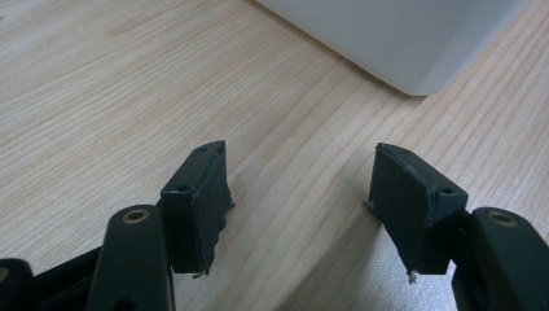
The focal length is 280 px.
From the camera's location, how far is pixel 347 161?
0.115 metres

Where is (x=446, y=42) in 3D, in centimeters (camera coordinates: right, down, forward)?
(6.0, -4.0, 9.7)

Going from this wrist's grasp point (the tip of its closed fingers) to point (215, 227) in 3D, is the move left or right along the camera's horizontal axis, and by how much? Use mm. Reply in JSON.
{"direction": "left", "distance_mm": 26}

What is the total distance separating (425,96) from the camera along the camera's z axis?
13.2 cm

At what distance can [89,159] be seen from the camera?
0.114 m

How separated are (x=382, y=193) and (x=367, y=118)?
49mm

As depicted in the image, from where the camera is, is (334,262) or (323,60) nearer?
(334,262)

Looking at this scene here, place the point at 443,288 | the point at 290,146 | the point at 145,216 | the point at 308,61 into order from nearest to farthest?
the point at 145,216
the point at 443,288
the point at 290,146
the point at 308,61

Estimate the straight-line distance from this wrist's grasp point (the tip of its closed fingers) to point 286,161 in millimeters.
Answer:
7

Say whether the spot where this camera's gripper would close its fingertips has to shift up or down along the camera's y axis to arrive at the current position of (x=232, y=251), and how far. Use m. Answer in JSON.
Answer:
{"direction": "down", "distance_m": 0.026}

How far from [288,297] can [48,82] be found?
0.145 meters

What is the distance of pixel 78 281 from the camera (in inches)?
2.39

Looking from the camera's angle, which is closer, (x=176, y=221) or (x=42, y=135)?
(x=176, y=221)

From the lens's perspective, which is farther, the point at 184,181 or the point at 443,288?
the point at 443,288

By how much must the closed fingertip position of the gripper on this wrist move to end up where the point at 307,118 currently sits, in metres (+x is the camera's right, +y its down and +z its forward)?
(0.005, -0.024, 0.011)

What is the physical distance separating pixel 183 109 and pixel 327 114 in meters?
0.065

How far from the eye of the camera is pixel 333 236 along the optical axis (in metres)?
0.101

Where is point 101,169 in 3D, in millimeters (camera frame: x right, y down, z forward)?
(-69, 5, 112)

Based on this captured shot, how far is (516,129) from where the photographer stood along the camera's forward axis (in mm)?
123

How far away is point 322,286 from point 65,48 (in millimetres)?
166

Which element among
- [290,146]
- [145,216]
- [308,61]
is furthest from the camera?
[308,61]

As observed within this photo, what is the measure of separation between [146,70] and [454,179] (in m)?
0.146

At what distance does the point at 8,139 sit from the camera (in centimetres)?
11.8

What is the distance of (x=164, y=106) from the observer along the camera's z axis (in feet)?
0.417

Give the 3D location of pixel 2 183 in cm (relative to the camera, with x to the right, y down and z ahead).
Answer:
(-10.6, 1.1, 10.9)

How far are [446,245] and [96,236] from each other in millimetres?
111

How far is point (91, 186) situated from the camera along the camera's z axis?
0.357ft
